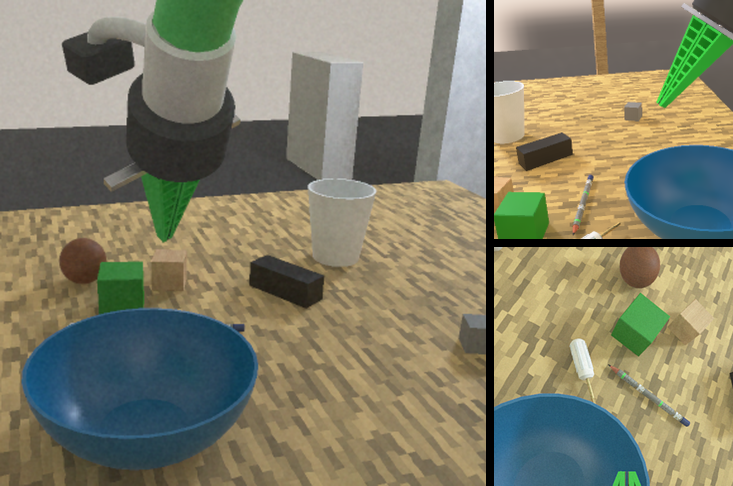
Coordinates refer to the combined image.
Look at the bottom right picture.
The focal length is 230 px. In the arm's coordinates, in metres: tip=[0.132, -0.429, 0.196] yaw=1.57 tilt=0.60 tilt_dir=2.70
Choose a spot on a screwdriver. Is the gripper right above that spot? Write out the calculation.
Screwdriver: pixel (582, 363)
Spot straight below the gripper: (590, 459)
Gap right in the picture ≈ -0.016 m
Gap up in the picture ≈ 0.110 m
Picture right, in the arm's axes = (cos(yaw), sin(yaw)) = (cos(1.57), sin(1.57)) = (0.001, 1.000)
Picture up, in the arm's axes = (-sin(yaw), cos(yaw)) = (-1.000, 0.001)
Move = gap right · picture right + gap up · picture up = -0.016 · (0.001, 1.000) + 0.110 · (-1.000, 0.001) = (-0.110, -0.016) m
Target = tip + move = (0.132, -0.429) + (-0.110, -0.016) = (0.022, -0.445) m
Length of the move = √((-0.110)² + (-0.016)²) = 0.111 m
Lined up (within 0.02 m)? 0.111 ≥ 0.02, so no
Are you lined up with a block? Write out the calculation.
Block: pixel (640, 325)
Spot straight below the gripper: (590, 459)
Gap right in the picture ≈ 0.046 m
Gap up in the picture ≈ 0.156 m
Picture right, in the arm's axes = (cos(yaw), sin(yaw)) = (cos(1.57), sin(1.57)) = (0.001, 1.000)
Picture up, in the arm's axes = (-sin(yaw), cos(yaw)) = (-1.000, 0.001)
Move = gap right · picture right + gap up · picture up = 0.046 · (0.001, 1.000) + 0.156 · (-1.000, 0.001) = (-0.156, 0.046) m
Target = tip + move = (0.132, -0.429) + (-0.156, 0.046) = (-0.024, -0.383) m
Length of the move = √((-0.156)² + 0.046²) = 0.163 m
Lined up (within 0.02 m)? 0.163 ≥ 0.02, so no
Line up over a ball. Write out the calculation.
Ball: pixel (640, 266)
Spot straight below the gripper: (590, 459)
Gap right in the picture ≈ 0.047 m
Gap up in the picture ≈ 0.239 m
Picture right, in the arm's axes = (cos(yaw), sin(yaw)) = (cos(1.57), sin(1.57)) = (0.001, 1.000)
Picture up, in the arm's axes = (-sin(yaw), cos(yaw)) = (-1.000, 0.001)
Move = gap right · picture right + gap up · picture up = 0.047 · (0.001, 1.000) + 0.239 · (-1.000, 0.001) = (-0.239, 0.047) m
Target = tip + move = (0.132, -0.429) + (-0.239, 0.047) = (-0.107, -0.382) m
Length of the move = √((-0.239)² + 0.047²) = 0.244 m
Lined up to begin with (within 0.02 m)? 0.244 ≥ 0.02, so no
